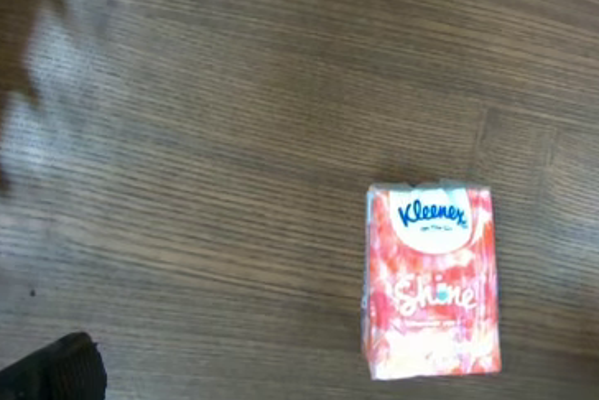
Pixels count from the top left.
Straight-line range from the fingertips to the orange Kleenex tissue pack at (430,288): 114 millimeters.
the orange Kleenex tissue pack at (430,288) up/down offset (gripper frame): Down: 59 millimeters.
